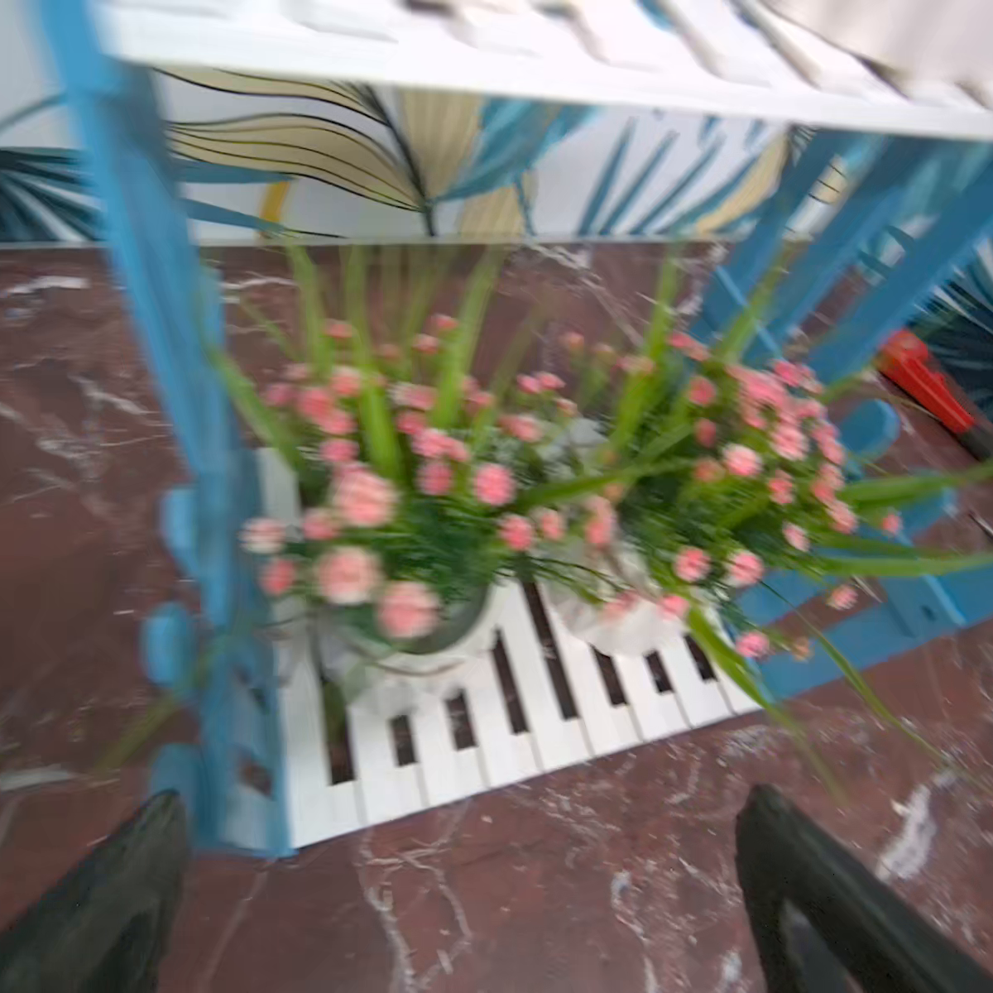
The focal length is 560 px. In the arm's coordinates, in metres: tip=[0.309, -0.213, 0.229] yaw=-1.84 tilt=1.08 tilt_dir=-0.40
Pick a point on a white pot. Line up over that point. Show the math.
White pot: pixel (947, 39)
Spot straight below the gripper: (356, 867)
Offset right in the picture ≈ 0.107 m
Offset up in the picture ≈ 0.155 m
Picture right, in the arm's axes = (cos(yaw), sin(yaw)) = (cos(-1.84), sin(-1.84)) = (-0.266, -0.964)
Picture up, in the arm's axes = (-sin(yaw), cos(yaw)) = (0.964, -0.266)
Move = offset right * picture right + offset up * picture up = 0.107 * (-0.266, -0.964) + 0.155 * (0.964, -0.266) = (0.121, -0.144) m
Target = tip + move = (0.309, -0.213) + (0.121, -0.144) = (0.430, -0.357) m
Length of the move = sqrt(0.121^2 + (-0.144)^2) = 0.188 m
Lined up before the move (within 0.02 m)? 0.188 >= 0.02, so no
